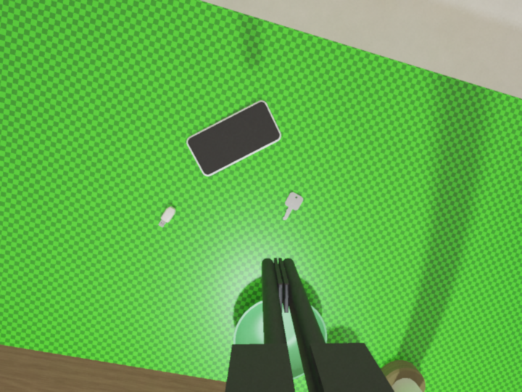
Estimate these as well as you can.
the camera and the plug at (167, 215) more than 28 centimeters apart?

Yes

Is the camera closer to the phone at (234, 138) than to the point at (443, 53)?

Yes

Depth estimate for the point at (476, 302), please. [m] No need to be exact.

0.44 meters

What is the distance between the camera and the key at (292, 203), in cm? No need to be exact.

39 centimeters

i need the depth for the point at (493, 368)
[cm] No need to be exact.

46 centimeters

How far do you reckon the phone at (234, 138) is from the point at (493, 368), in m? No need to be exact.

0.68 meters

